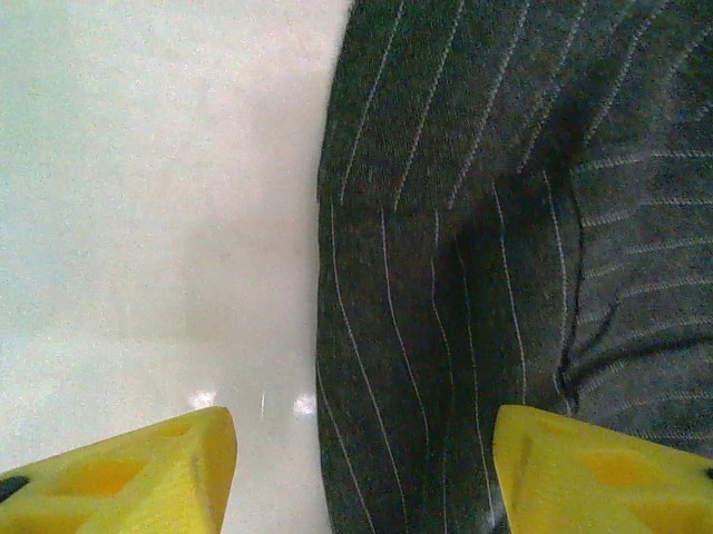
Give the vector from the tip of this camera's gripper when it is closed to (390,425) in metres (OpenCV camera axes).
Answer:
(0.007, 0.007, 0.021)

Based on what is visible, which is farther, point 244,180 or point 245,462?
point 245,462

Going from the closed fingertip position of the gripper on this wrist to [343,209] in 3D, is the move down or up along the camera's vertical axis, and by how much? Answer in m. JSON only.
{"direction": "up", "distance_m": 0.048}

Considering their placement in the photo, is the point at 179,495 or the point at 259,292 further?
the point at 259,292

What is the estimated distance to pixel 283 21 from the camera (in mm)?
91

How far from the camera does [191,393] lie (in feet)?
0.374

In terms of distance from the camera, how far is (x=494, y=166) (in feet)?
0.313

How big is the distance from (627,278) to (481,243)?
0.037m

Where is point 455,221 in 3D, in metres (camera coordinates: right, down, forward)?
(0.022, -0.010, 0.100)

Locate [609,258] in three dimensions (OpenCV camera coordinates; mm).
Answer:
(57, -2, 98)

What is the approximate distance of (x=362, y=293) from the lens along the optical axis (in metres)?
0.103

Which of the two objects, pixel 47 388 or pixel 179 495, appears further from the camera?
pixel 47 388

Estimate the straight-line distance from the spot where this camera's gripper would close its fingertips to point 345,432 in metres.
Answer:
0.024

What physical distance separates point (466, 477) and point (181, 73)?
0.365ft

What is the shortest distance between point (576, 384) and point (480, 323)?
2.9cm

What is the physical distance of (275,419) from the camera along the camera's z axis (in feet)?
0.390

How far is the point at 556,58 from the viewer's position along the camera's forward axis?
0.090 m

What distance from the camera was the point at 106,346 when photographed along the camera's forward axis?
4.26 inches

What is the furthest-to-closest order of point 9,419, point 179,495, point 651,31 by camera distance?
point 9,419, point 651,31, point 179,495

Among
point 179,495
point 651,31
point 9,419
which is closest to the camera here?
point 179,495

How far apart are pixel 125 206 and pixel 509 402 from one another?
0.322 ft

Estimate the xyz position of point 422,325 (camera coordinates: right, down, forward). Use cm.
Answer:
(1.6, 1.5, 10.8)

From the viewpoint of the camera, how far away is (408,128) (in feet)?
0.303

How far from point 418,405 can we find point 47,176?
4.04 inches

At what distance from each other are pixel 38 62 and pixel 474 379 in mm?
117

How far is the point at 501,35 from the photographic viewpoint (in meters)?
0.087

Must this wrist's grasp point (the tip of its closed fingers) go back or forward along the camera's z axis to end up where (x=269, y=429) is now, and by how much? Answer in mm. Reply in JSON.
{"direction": "forward", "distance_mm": 26}
